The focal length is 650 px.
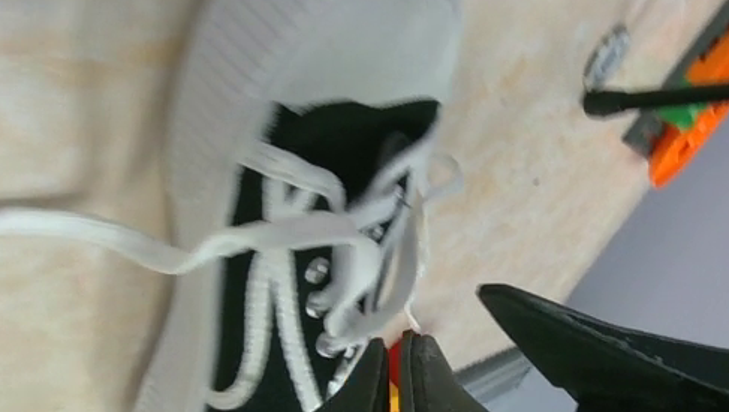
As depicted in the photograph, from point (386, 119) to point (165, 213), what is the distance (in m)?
0.081

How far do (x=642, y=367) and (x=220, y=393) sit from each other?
14.0 cm

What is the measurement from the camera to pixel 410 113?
0.691 feet

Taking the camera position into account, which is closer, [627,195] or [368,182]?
[368,182]

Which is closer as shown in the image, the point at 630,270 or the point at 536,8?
the point at 536,8

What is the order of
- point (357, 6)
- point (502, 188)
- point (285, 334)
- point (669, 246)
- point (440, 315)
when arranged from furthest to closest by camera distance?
point (669, 246) > point (440, 315) > point (502, 188) > point (285, 334) > point (357, 6)

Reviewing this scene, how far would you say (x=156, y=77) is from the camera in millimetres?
188

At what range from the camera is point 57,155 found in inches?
7.14

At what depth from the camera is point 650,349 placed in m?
0.196

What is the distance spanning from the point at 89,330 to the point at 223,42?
0.120 metres

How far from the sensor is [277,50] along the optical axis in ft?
0.542

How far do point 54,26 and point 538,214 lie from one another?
39.1cm

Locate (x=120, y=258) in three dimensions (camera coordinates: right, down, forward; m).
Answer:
(-0.081, 0.018, 0.221)

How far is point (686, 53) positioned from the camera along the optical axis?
48.9 centimetres

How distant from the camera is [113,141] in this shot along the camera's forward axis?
191 millimetres

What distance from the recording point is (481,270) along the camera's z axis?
1.568 ft

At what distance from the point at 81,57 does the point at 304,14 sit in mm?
58

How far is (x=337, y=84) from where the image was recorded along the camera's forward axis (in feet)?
0.580

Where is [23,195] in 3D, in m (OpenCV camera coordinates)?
(-0.092, -0.002, 0.181)

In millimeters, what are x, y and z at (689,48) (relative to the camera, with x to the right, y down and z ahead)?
(247, -119, 487)

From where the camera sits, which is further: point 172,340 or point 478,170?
point 478,170

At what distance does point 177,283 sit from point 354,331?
0.219ft

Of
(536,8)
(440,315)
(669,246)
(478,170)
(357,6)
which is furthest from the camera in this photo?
(669,246)
